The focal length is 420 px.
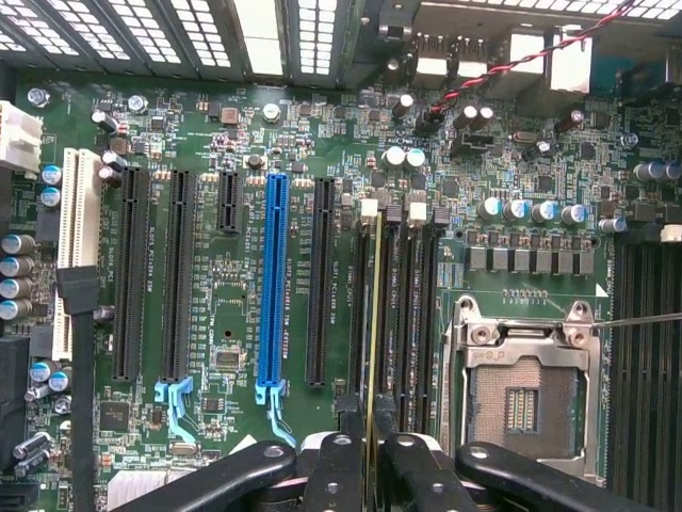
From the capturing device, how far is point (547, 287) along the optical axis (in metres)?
0.197

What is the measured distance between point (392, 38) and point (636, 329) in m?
0.174

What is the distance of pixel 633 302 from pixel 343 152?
155 millimetres

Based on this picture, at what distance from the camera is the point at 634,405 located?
19.7 cm

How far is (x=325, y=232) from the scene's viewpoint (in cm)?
18.4

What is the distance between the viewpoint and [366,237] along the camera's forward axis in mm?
186

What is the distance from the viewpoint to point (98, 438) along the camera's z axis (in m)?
0.181

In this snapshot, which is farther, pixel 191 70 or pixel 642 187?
pixel 642 187

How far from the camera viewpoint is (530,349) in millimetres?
190

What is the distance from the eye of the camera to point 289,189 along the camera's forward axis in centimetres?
18.8

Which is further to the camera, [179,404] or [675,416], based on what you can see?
[675,416]

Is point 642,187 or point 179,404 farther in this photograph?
point 642,187

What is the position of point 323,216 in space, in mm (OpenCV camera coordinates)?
(-7, -20, 183)

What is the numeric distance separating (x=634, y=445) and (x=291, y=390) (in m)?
0.164

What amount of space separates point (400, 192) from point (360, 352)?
0.075 m

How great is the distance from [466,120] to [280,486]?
16.1 cm

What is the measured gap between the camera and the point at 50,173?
17.3 centimetres

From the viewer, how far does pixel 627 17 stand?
6.39 inches

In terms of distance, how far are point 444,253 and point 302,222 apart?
0.067 meters

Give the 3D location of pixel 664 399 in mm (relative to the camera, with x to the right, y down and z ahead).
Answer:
(155, 66, 198)

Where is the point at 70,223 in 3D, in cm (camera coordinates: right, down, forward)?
(-10.9, -1.5, 16.8)
